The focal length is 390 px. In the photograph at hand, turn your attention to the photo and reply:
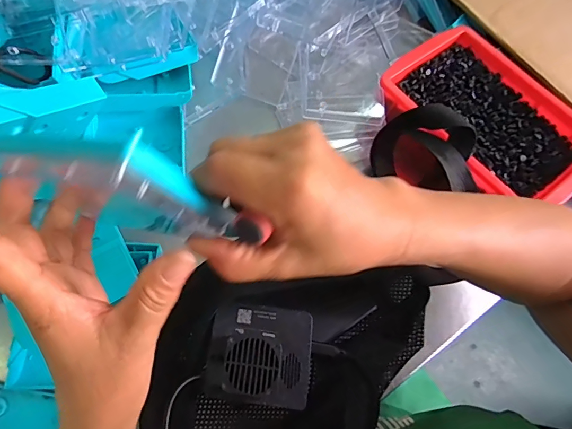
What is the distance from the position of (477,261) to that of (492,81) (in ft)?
0.952

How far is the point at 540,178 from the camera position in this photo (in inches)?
17.17

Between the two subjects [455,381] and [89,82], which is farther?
[455,381]

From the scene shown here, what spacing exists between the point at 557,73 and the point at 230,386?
18.42 inches

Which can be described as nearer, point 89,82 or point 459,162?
point 89,82

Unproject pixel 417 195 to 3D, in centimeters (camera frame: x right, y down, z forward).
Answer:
(7.6, -1.1, 24.8)

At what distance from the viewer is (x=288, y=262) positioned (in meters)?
0.202

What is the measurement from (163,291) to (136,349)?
1.31 inches

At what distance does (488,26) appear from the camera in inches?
18.87

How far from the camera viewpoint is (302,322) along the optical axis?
316mm

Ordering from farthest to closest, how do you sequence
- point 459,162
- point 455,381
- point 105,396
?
point 455,381 → point 459,162 → point 105,396

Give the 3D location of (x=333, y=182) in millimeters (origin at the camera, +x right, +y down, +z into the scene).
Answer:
(21, -15, 191)

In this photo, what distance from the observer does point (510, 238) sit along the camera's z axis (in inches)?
10.71

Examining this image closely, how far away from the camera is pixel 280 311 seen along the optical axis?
1.039 feet

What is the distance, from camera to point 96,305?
0.181 m

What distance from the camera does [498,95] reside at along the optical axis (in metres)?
0.460

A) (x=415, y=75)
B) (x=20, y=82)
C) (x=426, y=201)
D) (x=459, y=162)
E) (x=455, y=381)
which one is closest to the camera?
(x=426, y=201)

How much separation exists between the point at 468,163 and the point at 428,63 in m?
0.127

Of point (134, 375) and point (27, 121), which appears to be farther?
point (27, 121)

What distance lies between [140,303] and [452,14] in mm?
516

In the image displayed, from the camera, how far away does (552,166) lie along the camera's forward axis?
17.48 inches

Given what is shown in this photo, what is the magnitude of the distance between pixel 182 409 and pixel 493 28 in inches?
19.95

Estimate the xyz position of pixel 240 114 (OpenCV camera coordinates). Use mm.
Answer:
(-57, -119, 470)
